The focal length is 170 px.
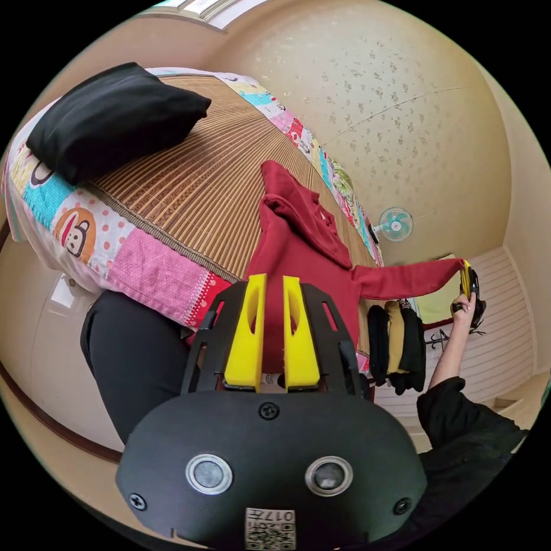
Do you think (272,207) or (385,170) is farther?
(385,170)

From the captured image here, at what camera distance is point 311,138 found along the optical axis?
4.150 ft

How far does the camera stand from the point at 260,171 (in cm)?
46.6

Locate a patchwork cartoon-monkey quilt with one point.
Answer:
(78,219)

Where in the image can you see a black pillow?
[114, 118]

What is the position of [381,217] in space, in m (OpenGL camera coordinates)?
(1.288, 0.719, -1.743)

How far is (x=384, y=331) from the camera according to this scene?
697 millimetres

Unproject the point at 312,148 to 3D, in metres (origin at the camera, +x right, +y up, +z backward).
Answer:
(0.315, 1.091, -1.181)

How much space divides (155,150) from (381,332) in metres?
1.046

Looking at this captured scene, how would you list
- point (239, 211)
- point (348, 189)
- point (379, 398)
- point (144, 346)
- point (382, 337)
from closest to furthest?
point (144, 346) → point (239, 211) → point (382, 337) → point (348, 189) → point (379, 398)

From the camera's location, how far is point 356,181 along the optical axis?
164.4cm

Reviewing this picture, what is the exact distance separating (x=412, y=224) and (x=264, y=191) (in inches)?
77.49

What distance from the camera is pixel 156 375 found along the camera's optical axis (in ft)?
0.538

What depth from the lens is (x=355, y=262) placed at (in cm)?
91.8

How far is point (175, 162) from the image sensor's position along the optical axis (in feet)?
0.860

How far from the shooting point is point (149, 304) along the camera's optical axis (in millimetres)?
199

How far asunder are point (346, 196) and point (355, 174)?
20.77 inches

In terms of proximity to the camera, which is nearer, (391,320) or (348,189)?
(391,320)

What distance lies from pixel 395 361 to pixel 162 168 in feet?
3.518
